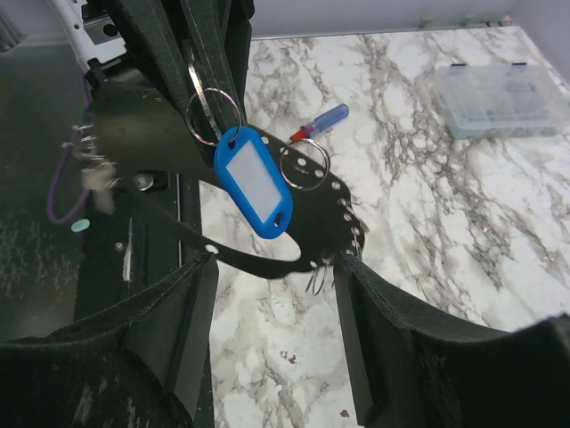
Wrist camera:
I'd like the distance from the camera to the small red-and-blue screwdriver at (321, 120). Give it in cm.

Depth: 56.2cm.

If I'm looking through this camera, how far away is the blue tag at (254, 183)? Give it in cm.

I'd estimate 12.3cm.

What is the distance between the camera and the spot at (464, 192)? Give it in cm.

About 52.9cm from the camera.

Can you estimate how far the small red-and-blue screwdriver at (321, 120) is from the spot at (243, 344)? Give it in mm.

About 357mm.

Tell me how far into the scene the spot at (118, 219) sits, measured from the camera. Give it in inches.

Maybe 18.8in.

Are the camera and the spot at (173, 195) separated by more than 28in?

No.

